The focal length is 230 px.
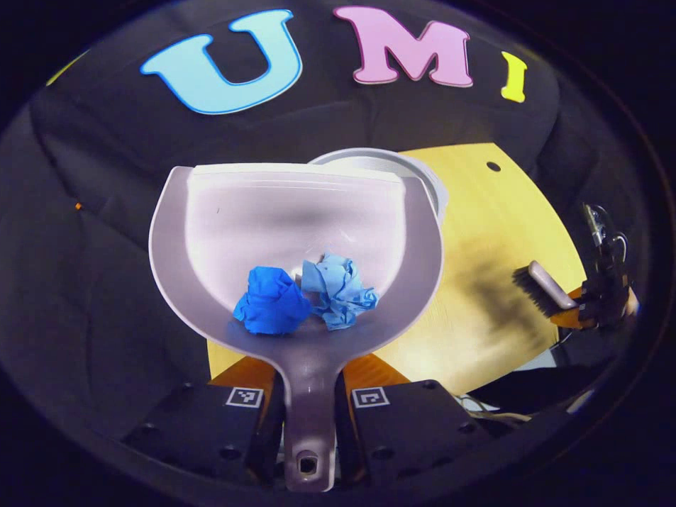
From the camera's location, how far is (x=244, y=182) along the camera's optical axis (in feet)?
0.47

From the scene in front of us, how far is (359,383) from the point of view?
0.08 meters

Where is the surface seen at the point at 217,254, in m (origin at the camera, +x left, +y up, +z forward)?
(0.081, 0.000, 0.137)

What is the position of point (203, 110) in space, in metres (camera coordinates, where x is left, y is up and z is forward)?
(0.240, 0.315, 0.290)

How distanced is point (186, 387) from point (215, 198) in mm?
137

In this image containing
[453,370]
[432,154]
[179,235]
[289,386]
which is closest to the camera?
[289,386]

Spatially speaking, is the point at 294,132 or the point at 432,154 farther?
the point at 432,154

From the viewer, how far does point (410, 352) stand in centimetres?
39.0

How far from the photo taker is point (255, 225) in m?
0.15

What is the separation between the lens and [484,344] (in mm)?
369

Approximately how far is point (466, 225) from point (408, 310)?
17.97 inches

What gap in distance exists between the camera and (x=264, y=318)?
123mm

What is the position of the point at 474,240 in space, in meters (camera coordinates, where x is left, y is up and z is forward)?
(-0.322, 0.036, 0.461)

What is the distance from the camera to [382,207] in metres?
0.17

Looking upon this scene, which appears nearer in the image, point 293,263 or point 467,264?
point 293,263

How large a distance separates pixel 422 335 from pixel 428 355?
0.05m

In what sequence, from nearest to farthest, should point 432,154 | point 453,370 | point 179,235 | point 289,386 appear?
point 289,386
point 179,235
point 453,370
point 432,154

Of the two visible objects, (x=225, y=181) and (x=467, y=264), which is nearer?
(x=225, y=181)

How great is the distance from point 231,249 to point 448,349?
44.1cm

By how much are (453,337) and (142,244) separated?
803 millimetres

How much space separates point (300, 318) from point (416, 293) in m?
0.07

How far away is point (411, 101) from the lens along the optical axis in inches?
15.07

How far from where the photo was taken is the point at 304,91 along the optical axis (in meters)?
0.33
